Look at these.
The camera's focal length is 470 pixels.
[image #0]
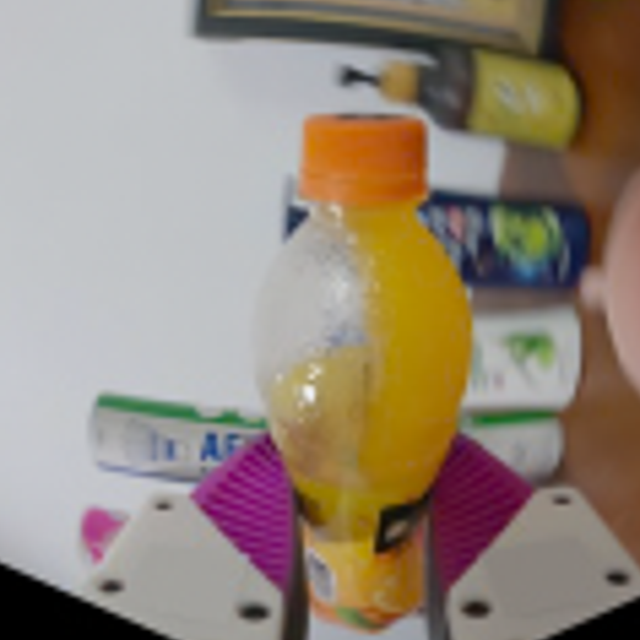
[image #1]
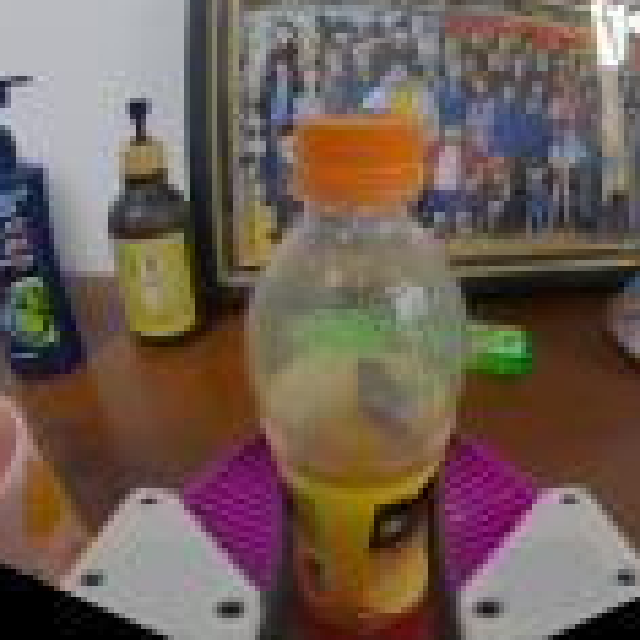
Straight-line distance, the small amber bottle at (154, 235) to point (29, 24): 13.5in.
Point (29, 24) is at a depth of 15.4in.
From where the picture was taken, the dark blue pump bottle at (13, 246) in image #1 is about 11.8in away.
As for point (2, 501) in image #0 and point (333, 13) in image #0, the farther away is point (2, 501) in image #0.
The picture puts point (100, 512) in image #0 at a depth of 12.7in.
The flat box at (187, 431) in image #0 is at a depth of 13.8in.
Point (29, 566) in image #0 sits 42.7in from the camera.
